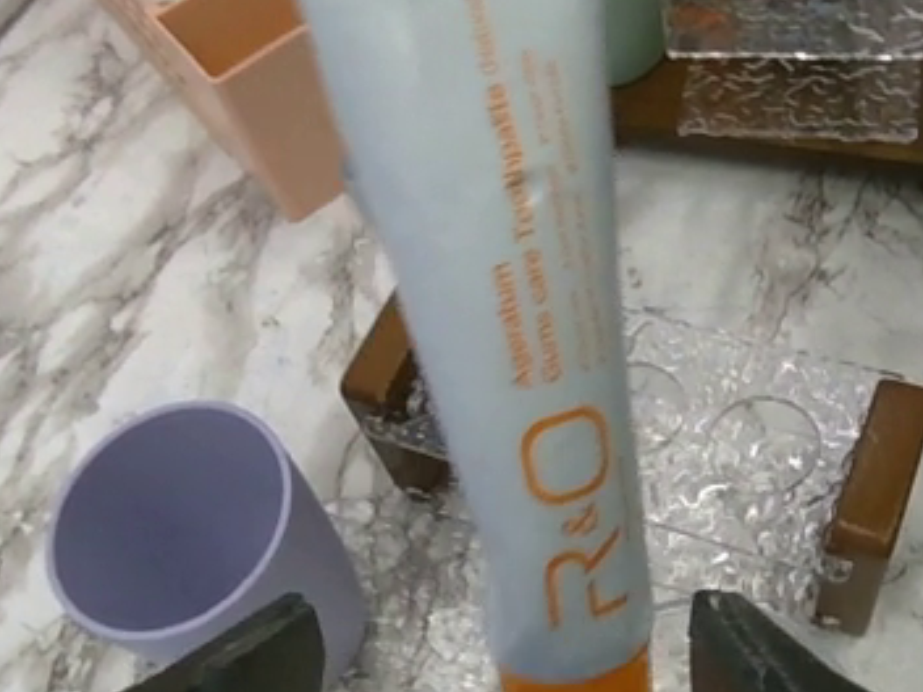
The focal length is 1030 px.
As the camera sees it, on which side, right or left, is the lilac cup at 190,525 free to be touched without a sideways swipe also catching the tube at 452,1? left
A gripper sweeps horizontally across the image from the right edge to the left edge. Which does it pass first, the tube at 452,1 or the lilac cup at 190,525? the tube
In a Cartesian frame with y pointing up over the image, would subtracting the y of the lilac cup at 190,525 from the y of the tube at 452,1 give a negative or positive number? positive
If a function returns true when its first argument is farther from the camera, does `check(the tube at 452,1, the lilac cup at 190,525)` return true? no
